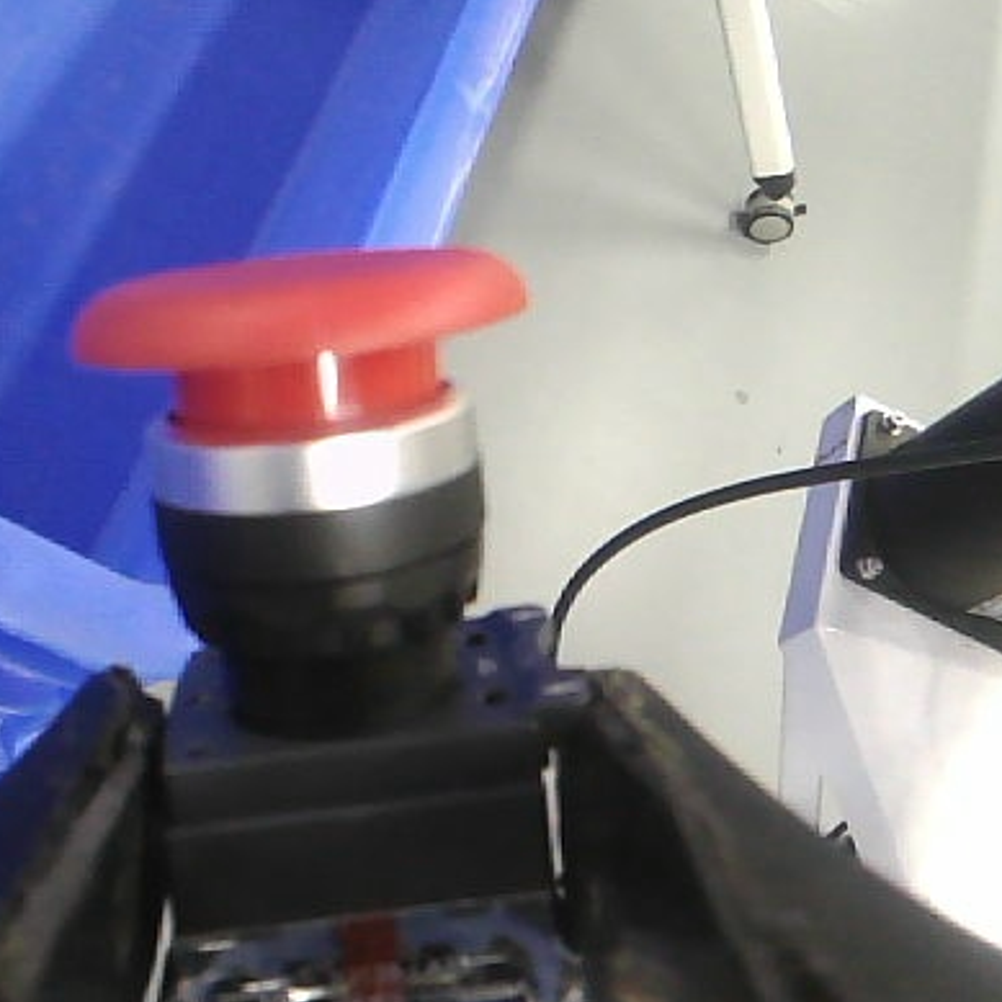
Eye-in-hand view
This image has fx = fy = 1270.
Could you estimate how far the red-capped button located at (305, 346) is from the camera? [cm] Tell me briefly.
I'd estimate 9.6 centimetres.

Along whichever side is longest, how long is the red-capped button located at (305, 346)? [cm] Tell me briefly.
I'd put the red-capped button located at (305, 346) at 3.0 centimetres.

